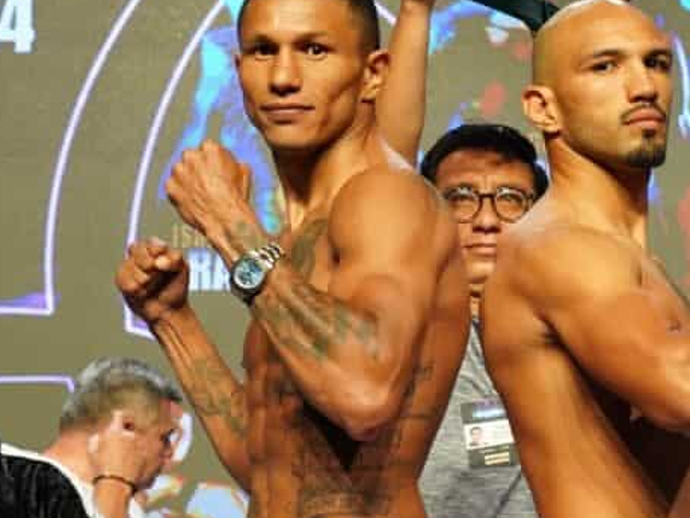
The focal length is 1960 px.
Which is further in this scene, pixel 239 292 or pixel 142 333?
pixel 142 333

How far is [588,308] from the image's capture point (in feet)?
8.30

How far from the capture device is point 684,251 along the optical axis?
17.1 ft

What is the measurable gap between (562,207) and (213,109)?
2776mm

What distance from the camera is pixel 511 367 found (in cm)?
265

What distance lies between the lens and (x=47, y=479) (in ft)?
11.3

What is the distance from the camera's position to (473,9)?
5.39m

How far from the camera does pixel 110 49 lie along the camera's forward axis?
5478 mm

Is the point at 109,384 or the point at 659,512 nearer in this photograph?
the point at 659,512

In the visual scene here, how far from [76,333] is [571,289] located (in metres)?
3.00

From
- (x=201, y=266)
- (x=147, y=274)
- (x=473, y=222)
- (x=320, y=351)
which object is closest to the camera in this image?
(x=320, y=351)

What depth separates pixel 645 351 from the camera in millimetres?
2455

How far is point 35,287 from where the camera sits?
5407 mm

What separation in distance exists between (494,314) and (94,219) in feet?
9.53

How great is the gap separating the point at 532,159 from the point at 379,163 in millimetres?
1079

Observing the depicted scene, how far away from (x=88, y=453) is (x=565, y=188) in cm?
200

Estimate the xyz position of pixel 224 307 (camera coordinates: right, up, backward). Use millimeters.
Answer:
(-328, -132, -5349)

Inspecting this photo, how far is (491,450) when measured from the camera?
3.45m

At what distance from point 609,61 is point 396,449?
0.62 m

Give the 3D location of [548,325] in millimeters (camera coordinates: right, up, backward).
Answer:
(272, -89, -2604)

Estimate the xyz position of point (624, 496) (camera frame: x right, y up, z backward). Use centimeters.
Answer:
(37, -31, -255)

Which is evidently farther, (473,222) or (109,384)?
(109,384)

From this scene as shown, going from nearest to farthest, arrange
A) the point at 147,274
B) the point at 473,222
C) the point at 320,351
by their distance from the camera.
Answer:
the point at 320,351, the point at 147,274, the point at 473,222
